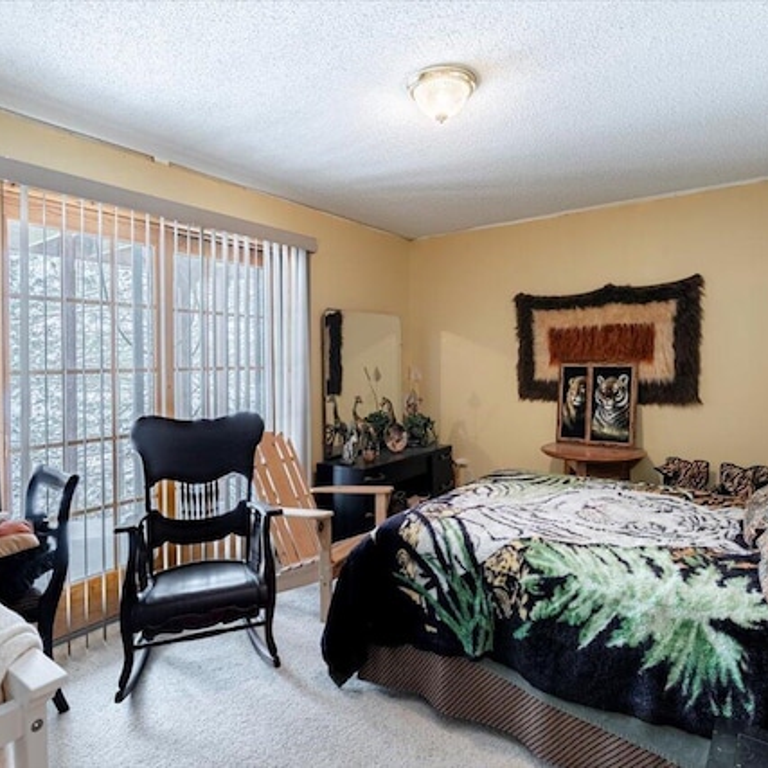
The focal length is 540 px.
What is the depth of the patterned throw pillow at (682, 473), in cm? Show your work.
Edges: (655, 469), (710, 476)
Real span ~ 36.1 cm
Span in the image = sqrt((710 - 655)**2 + (476 - 469)**2) = 55 px
Distance = focal length * real span / span in the image = 540 * 36.1 / 55 = 354.4 cm
